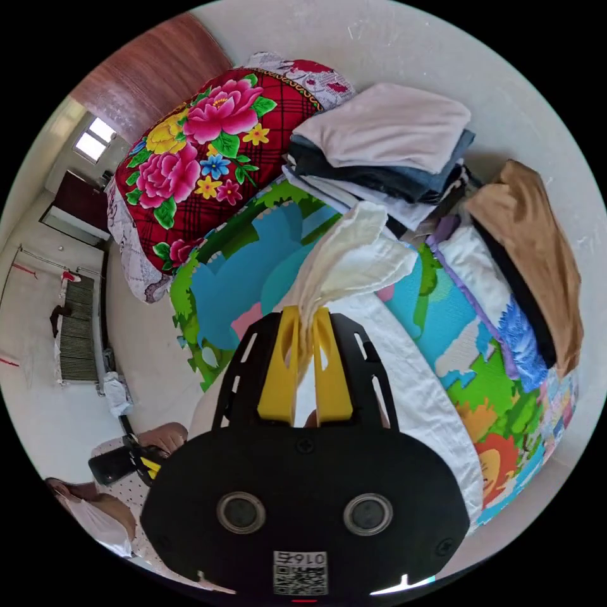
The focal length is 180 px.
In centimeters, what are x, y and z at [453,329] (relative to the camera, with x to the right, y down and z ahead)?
(33.3, 4.3, 31.9)

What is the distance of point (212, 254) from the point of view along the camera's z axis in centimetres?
49.6

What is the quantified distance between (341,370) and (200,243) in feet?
2.05

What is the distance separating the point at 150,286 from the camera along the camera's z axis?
0.48 m

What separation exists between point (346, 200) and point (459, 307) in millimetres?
359

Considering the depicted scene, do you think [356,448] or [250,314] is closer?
[356,448]

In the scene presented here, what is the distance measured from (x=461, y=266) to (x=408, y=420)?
32.8 cm

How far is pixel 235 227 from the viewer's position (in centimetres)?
49.4

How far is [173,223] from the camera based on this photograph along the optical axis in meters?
0.42

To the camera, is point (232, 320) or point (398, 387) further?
point (232, 320)

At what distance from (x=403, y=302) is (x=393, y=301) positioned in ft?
0.07

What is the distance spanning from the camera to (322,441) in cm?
4.6

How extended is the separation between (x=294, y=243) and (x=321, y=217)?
0.10 m

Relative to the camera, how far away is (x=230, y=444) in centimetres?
4.4

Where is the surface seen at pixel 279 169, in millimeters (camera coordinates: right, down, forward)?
(-84, -441, 452)

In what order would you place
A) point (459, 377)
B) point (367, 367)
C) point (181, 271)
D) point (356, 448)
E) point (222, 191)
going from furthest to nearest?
1. point (181, 271)
2. point (222, 191)
3. point (459, 377)
4. point (367, 367)
5. point (356, 448)

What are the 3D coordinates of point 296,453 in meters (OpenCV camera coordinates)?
(-0.003, 0.043, 0.043)

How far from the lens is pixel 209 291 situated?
0.48 meters

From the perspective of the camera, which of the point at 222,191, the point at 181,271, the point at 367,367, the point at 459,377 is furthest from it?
the point at 181,271

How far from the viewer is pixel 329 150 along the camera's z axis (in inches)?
10.60

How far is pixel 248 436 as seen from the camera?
0.05 metres

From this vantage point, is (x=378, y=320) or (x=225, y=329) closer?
(x=378, y=320)

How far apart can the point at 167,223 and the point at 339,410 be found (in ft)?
2.09
